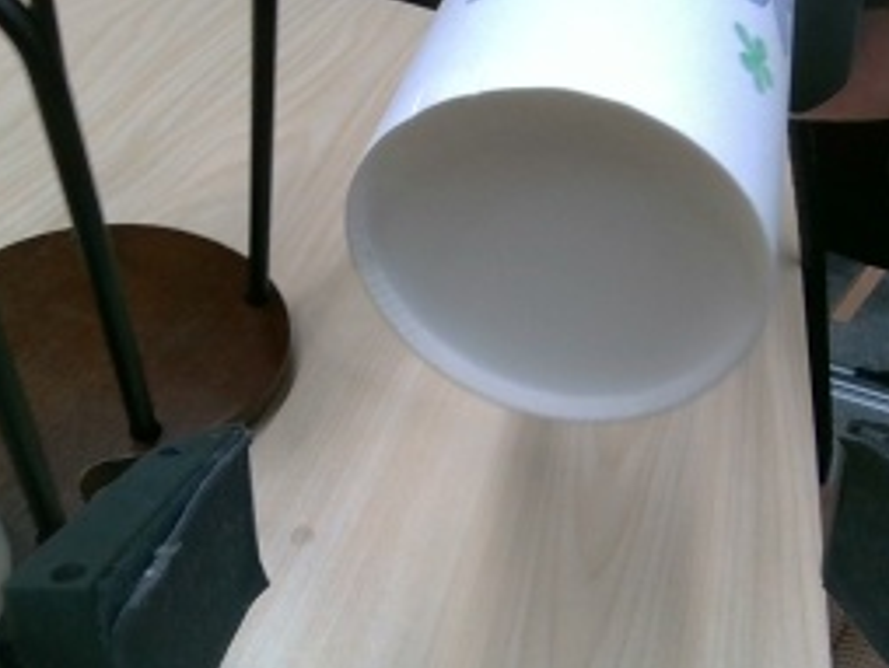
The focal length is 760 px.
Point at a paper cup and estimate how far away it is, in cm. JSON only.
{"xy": [565, 204], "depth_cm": 9.0}
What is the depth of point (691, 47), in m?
0.085
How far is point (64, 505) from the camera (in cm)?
19.0
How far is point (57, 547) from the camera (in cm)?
6.8
